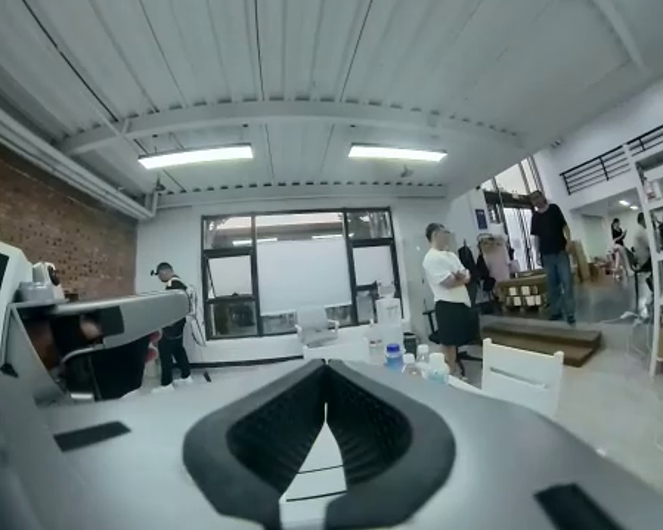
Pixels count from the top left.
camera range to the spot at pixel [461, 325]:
206cm
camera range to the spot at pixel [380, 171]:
349cm
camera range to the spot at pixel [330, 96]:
179cm
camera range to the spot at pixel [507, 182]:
492cm
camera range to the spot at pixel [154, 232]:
329cm
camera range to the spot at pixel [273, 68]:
140cm
